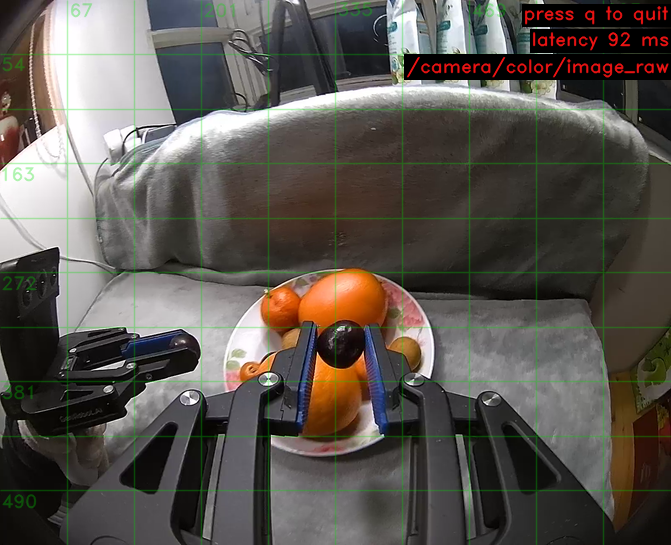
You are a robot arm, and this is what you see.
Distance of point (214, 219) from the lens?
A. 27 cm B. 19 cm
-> A
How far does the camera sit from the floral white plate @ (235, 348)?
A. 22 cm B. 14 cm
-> A
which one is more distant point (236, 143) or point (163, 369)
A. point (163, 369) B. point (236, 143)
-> B
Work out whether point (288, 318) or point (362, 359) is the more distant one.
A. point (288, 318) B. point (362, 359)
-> A
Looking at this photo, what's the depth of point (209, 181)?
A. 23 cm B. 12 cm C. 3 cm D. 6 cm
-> A
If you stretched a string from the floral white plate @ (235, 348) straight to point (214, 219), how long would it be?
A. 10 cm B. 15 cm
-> B
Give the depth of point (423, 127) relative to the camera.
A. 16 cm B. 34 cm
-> A
